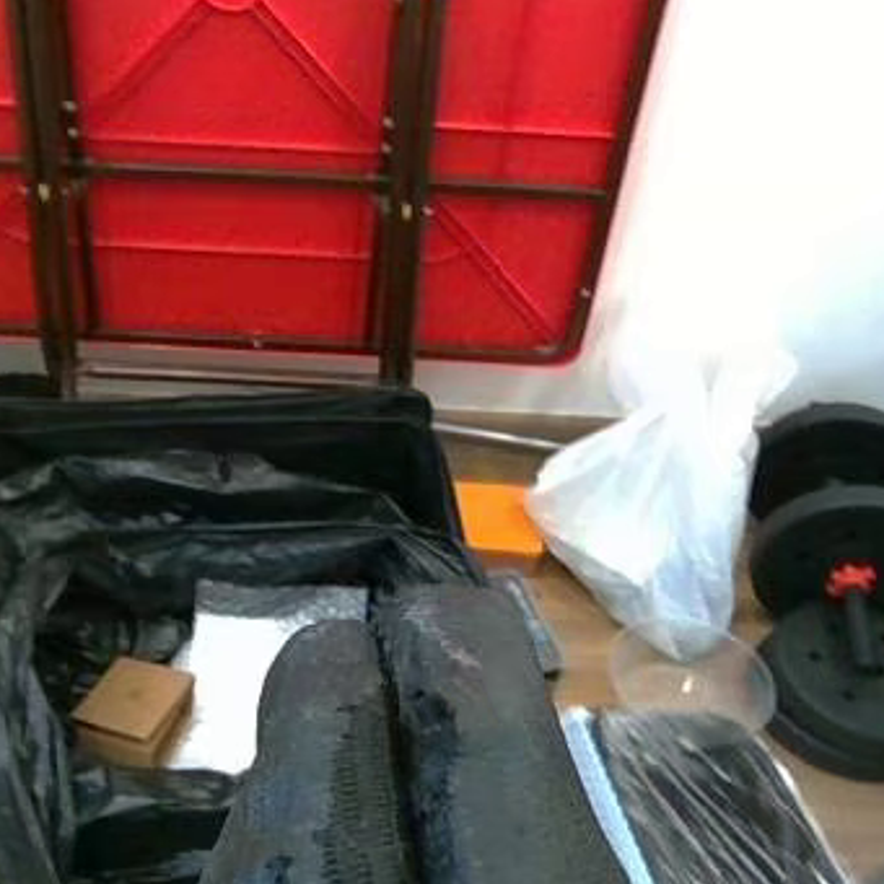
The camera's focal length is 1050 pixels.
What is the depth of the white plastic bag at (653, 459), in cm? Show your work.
Actual span ≈ 31.9 cm
Opposite edges: (614, 618), (681, 352)
Span in the image = √((681 - 614)² + (618 - 352)²) = 274 px
Depth = focal length × actual span / span in the image = 1050 × 31.9 / 274 = 122.2 cm
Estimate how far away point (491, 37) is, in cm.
107.4
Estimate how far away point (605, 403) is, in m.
1.420
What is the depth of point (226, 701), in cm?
94.0
